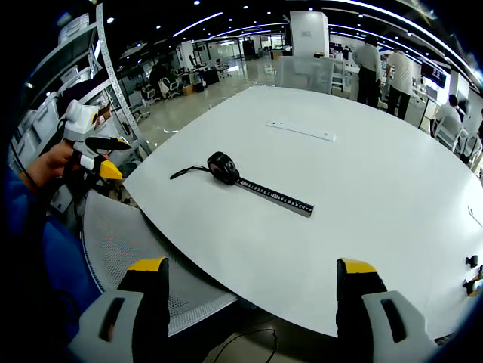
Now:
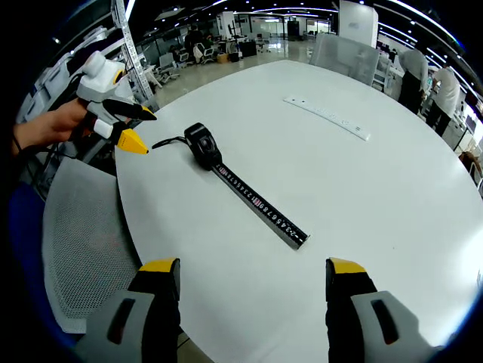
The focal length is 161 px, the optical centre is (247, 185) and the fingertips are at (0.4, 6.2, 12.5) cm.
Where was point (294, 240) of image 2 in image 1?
[306, 211]
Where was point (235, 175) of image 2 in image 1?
[254, 183]
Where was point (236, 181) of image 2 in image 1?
[256, 187]
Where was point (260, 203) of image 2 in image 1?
[277, 196]
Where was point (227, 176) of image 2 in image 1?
[248, 185]
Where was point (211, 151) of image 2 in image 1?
[233, 170]
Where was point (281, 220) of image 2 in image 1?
[294, 202]
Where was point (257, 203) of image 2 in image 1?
[275, 196]
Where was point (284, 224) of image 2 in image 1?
[296, 204]
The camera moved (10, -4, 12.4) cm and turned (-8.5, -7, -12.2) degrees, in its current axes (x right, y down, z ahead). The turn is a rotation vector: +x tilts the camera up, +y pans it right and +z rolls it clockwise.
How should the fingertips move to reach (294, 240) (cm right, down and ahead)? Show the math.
In image 1: (306, 211)
Lens distortion: small
Corrected for the turn = (306, 211) rotated by (8.5, 7, 12.2) degrees = (323, 202)
Shift in y = 202 − 240 = -38 px
Pixels from centre = 202 − 185 = 17 px
Depth = (focal length × move down − pixels from centre × move ahead) / shift = (161 × (-4) − 17 × 12.4) / (-38) = (-644 − 210.8) / (-38) = -854.8 / (-38) = 22.5 cm
Right of the camera ≈ 7.0 cm
Down from the camera ≈ 8.4 cm
Offset = (right, down, depth) − fingertips = (7.0, 8.4, 22.5) − (0.4, 6.2, 12.5) = (6.6, 2.2, 10.0) cm
If I closed now, would that point be between the fingertips? no
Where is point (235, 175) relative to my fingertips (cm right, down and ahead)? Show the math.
In image 1: (254, 183)
Lens distortion: small
Corrected for the turn = (254, 183) rotated by (8.5, 7, 12.2) degrees = (277, 163)
Shift in x = 277 − 235 = 42 px
Pixels from centre = 277 − 247 = 30 px
Depth = (focal length × move right − pixels from centre × move ahead) / shift = (161 × 10 − 30 × 12.4) / 42 = (1610 − 372) / 42 = 1238 / 42 = 29.5 cm
Right of the camera ≈ -2.4 cm
Down from the camera ≈ -1.8 cm
Offset = (right, down, depth) − fingertips = (-2.4, -1.8, 29.5) − (0.4, 6.2, 12.5) = (-2.8, -8.0, 17.0) cm
If I closed now, would that point be between the fingertips? no
